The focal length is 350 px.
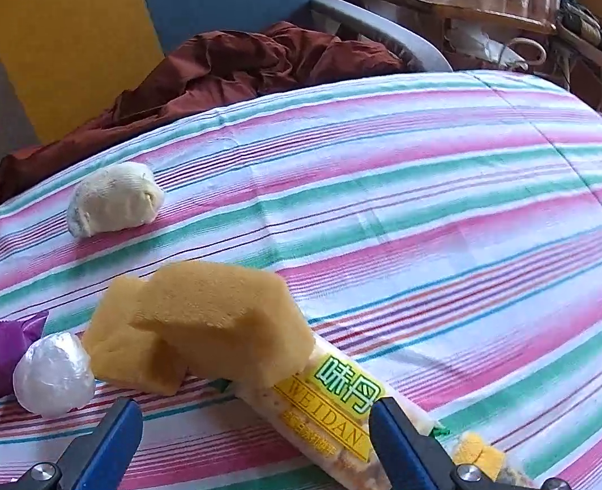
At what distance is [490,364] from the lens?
0.172 metres

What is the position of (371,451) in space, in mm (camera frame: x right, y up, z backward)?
(34, -89, -132)

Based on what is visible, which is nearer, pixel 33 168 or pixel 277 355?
pixel 277 355

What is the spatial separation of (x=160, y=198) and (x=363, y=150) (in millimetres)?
170

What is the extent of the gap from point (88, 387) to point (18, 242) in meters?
0.223

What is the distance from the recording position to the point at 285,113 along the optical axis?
332 millimetres

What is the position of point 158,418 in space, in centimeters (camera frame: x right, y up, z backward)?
(-7.8, -9.4, -16.3)

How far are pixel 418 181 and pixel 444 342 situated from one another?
0.134 meters

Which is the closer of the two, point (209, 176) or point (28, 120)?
point (209, 176)

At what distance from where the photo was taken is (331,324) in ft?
0.640

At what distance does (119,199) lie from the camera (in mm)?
229

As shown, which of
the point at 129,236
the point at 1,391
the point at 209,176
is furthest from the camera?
the point at 209,176

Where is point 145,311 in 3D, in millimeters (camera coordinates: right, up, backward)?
(-65, -27, -135)

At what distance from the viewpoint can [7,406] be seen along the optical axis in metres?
0.160

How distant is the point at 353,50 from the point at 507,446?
0.536 meters

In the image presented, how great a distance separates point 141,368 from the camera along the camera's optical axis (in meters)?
0.148

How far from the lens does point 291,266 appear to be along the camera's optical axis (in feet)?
0.724

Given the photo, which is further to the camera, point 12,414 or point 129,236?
point 129,236

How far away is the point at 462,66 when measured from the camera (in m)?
0.771

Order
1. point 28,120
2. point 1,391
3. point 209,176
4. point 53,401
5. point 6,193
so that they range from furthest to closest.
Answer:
point 28,120, point 6,193, point 209,176, point 1,391, point 53,401

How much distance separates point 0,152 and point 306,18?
2.808ft

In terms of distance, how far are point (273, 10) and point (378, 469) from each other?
2.909 ft

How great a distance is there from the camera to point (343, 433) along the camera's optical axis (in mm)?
139
